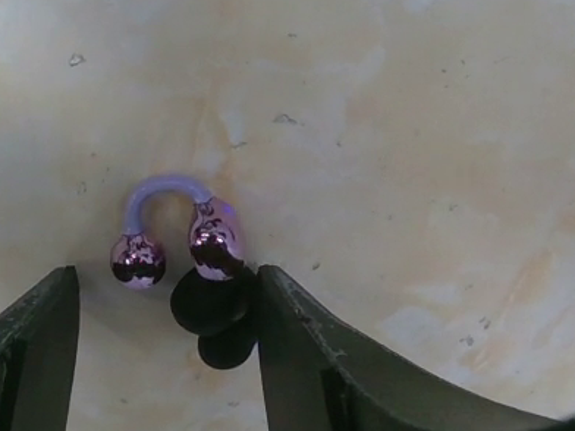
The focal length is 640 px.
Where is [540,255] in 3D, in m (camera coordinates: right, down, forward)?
(0.065, 0.010, 0.178)

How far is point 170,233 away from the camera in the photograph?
146mm

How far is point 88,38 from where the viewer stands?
12.0cm

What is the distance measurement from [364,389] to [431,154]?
3.25 inches

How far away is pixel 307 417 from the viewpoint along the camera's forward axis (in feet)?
0.31

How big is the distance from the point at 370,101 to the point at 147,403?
0.10 metres

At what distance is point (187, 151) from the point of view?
137 mm

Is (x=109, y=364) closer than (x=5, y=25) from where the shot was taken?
No

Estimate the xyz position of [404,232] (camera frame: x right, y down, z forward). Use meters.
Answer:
(0.028, 0.004, 0.163)

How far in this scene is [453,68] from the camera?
14.4 cm

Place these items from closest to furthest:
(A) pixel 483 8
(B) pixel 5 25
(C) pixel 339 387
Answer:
(C) pixel 339 387 < (B) pixel 5 25 < (A) pixel 483 8

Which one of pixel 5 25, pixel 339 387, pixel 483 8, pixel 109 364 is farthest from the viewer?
pixel 109 364

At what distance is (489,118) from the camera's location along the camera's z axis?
6.03 inches

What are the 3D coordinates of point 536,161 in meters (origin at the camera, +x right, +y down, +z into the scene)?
(0.058, -0.013, 0.162)

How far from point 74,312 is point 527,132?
0.11 metres

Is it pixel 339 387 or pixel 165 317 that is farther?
pixel 165 317

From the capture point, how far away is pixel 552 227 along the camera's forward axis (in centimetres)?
17.4

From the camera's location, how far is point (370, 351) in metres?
0.10

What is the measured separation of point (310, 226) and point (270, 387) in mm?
42

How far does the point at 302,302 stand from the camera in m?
0.12

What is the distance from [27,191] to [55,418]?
49mm

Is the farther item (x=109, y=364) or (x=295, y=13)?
(x=109, y=364)
